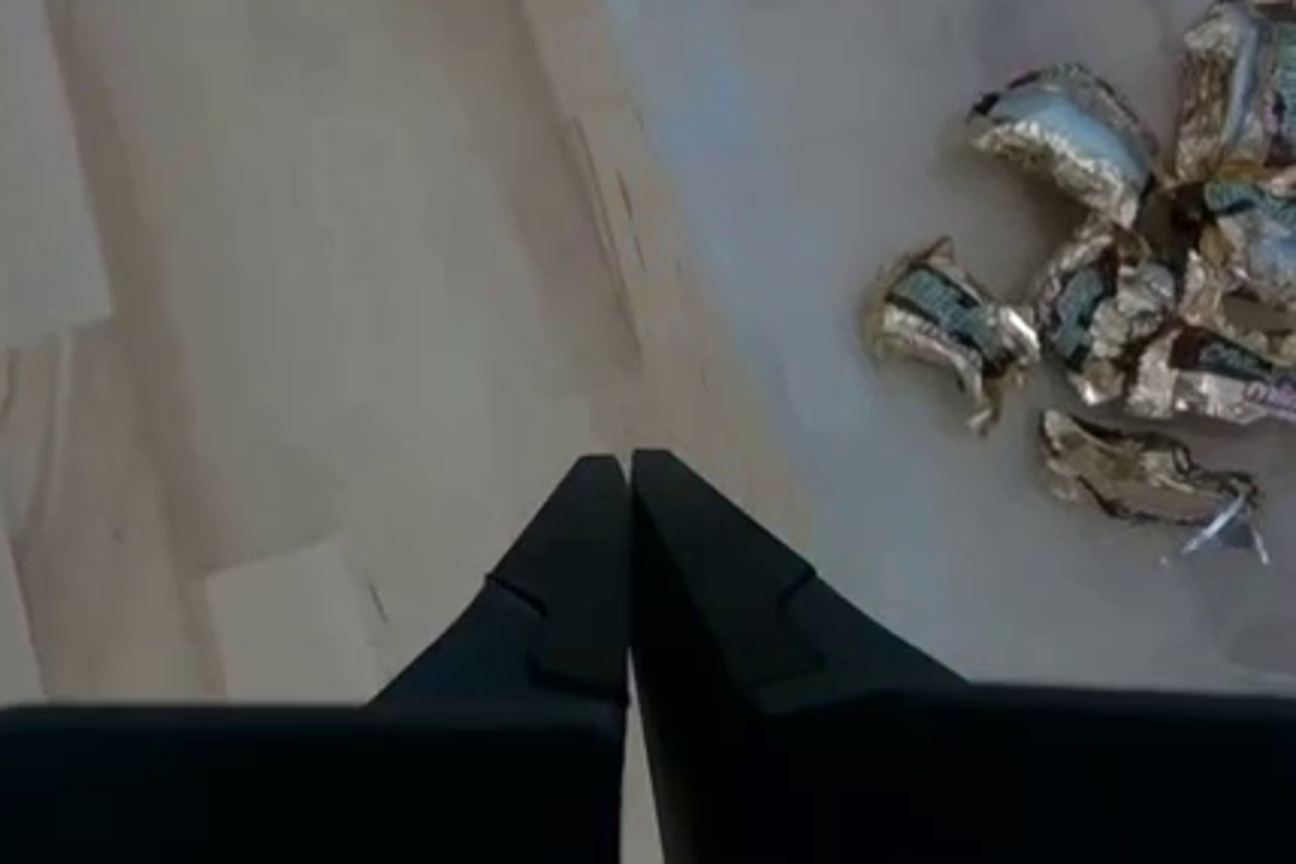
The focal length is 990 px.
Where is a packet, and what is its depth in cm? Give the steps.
Pixel: (938, 321)
Opposite edges: (882, 274), (1018, 380)
Size in pixels = √((1018 - 882)² + (380 - 274)²) = 172 px
True size ≈ 4.3 cm
Distance from the camera = focal length × true size / size in pixels = 990 × 4.3 / 172 = 24.8 cm
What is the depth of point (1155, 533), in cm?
24.8
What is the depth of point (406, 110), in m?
0.28
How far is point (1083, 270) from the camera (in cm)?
25.1
